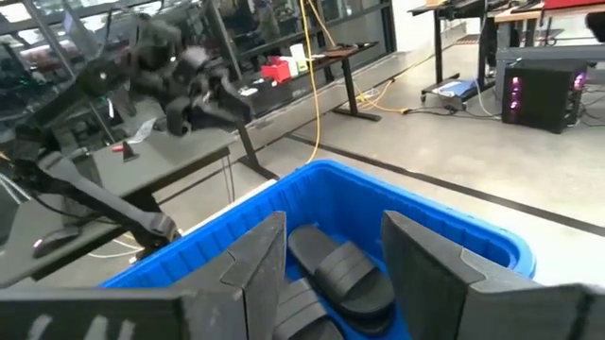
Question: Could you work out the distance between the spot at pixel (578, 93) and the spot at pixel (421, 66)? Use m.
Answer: 2.74

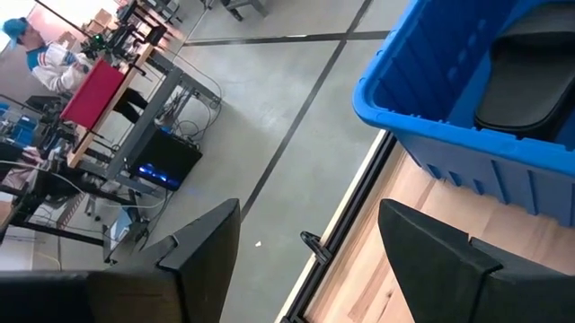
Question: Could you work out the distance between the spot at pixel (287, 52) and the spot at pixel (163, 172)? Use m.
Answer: 1.67

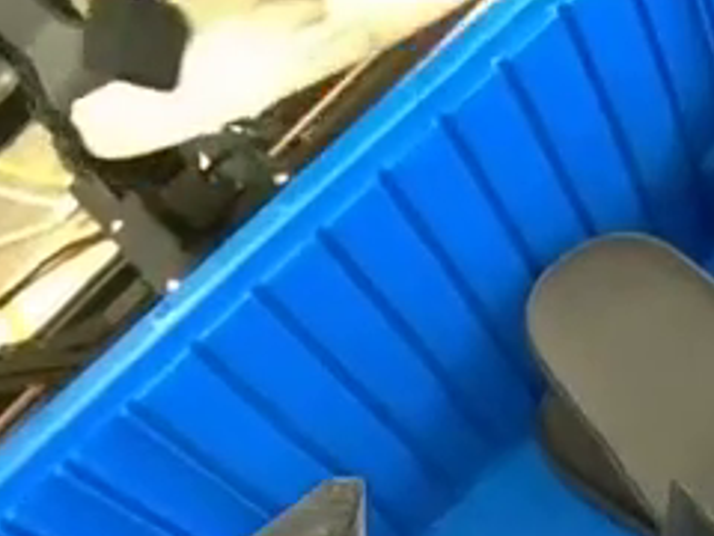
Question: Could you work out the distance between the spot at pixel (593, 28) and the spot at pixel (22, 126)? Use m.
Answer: 0.72

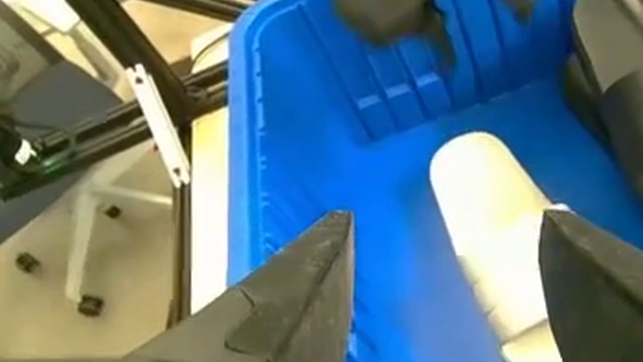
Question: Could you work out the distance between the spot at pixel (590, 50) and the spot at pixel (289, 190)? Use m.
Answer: 0.27

